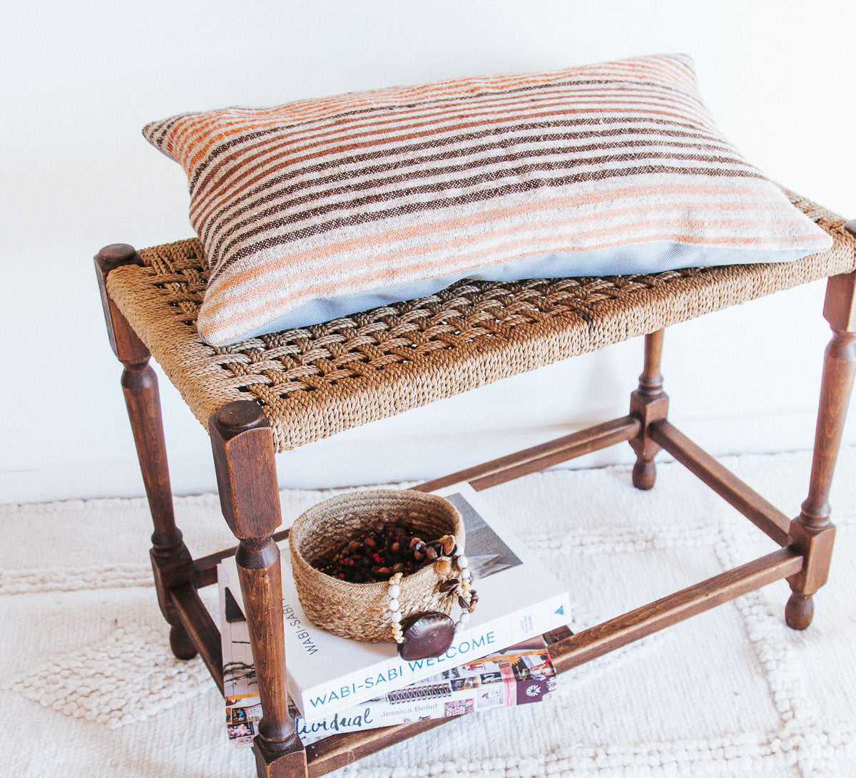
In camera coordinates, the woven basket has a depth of 1.22 m.
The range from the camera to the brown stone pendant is 1.12 m.
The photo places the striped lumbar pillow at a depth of 1.04 m.
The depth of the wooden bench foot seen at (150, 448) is 1.25 m.
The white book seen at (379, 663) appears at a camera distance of 1.12 m.
